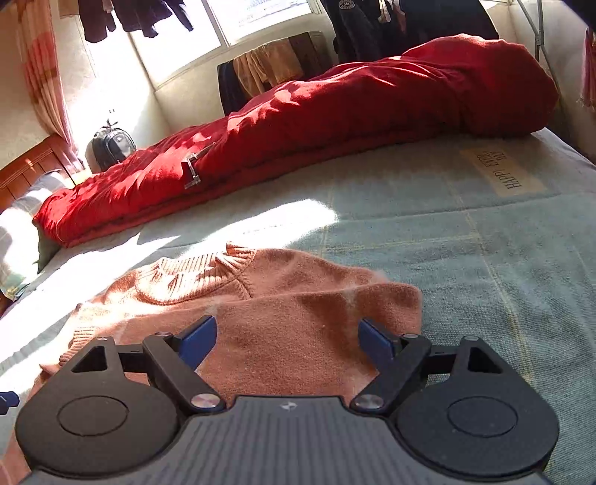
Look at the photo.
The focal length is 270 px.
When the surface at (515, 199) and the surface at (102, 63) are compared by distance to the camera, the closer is the surface at (515, 199).
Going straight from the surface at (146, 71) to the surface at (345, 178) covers 104.3 inches.
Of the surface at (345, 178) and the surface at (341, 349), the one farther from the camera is the surface at (345, 178).
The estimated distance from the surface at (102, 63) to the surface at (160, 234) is 84.8 inches.
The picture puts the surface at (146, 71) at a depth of 75.9 inches.
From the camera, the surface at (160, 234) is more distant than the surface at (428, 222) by 9.8 inches.
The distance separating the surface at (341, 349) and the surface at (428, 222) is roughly 6.7 inches.
